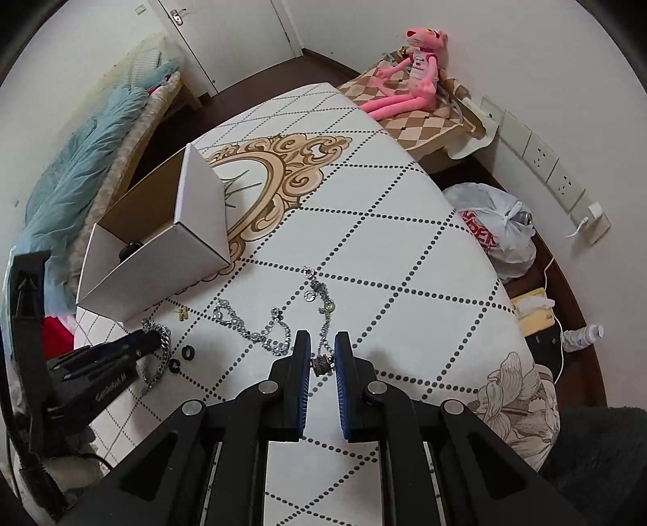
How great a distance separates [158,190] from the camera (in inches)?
8.98

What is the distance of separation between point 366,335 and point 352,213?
97 mm

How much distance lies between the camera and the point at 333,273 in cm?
18.0

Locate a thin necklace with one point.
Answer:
[324, 300]

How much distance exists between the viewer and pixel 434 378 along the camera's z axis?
132mm

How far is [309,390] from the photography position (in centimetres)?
15.0

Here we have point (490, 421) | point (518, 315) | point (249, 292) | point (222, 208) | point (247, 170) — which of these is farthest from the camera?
point (518, 315)

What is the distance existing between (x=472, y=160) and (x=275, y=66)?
2.039m

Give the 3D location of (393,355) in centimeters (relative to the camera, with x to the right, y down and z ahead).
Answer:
(4.5, 5.0, 14.6)

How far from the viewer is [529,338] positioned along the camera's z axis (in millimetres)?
399

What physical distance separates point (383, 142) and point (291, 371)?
0.230 metres

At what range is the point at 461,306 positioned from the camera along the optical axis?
0.474 ft

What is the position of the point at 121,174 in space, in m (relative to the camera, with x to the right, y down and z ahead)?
(-0.684, -0.346, 0.596)

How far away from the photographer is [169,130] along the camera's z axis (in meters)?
1.636

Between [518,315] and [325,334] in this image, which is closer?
[325,334]

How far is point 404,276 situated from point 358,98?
71.8 cm

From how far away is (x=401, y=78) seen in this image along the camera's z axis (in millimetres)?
594

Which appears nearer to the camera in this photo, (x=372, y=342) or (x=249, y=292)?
(x=372, y=342)
